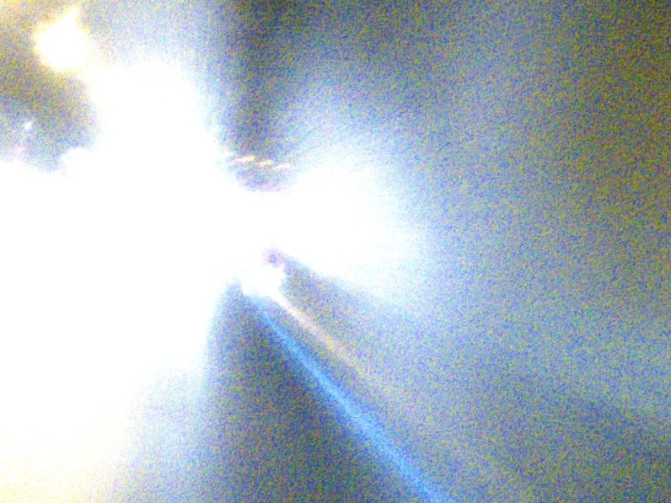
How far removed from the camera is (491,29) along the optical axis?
1344cm

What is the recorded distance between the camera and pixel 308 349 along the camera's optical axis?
14797 mm

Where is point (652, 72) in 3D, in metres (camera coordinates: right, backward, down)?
(2.11, -9.45, -1.15)

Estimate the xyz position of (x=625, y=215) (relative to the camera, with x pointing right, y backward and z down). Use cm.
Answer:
(202, -991, -25)

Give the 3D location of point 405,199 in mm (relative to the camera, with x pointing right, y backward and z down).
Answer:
(941, -18706, -682)

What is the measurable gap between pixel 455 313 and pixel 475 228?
0.90 m

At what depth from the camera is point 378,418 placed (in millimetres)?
10168

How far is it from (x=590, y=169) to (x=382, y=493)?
4208 mm

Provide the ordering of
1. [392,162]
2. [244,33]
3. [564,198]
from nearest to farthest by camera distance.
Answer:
1. [564,198]
2. [392,162]
3. [244,33]

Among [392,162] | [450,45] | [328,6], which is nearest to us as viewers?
[450,45]

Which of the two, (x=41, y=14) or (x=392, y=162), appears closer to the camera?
(x=392, y=162)

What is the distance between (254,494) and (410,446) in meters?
1.80

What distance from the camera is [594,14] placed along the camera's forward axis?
10.4 meters

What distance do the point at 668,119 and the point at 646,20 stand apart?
0.67m

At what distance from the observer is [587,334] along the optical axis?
10.4 m

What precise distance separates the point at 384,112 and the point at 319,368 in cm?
763

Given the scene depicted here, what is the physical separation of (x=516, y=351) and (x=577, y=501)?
512 cm

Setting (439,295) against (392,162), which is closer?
(439,295)

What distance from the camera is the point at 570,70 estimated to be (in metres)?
11.1

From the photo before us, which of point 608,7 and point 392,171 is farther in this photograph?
point 392,171

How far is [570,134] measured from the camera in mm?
11130

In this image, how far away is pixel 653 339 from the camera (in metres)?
9.03

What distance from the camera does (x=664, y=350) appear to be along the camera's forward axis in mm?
8962
